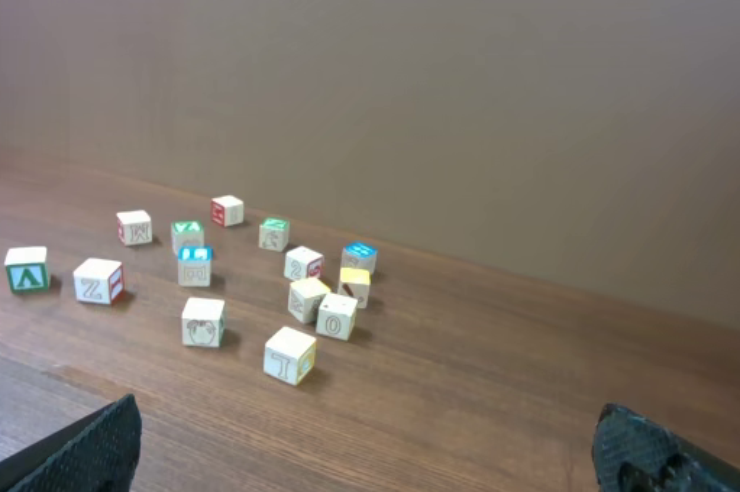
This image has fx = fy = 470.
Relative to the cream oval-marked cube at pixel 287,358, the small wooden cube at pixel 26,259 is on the left in the image.
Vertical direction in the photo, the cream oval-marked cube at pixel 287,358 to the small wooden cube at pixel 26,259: up.
